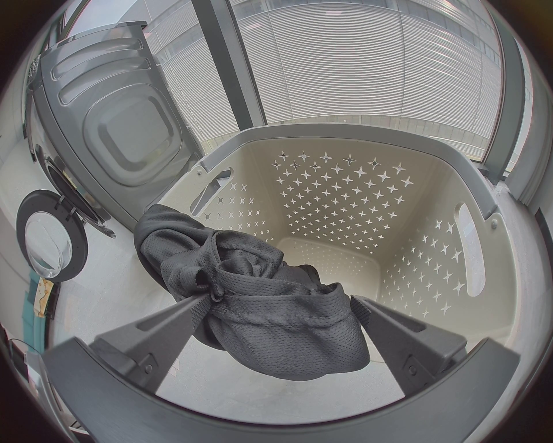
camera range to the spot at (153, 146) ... 31.5 centimeters
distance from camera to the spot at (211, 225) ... 25.3 centimeters
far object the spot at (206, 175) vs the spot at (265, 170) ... the spot at (265, 170)
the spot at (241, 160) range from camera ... 27.2 centimeters
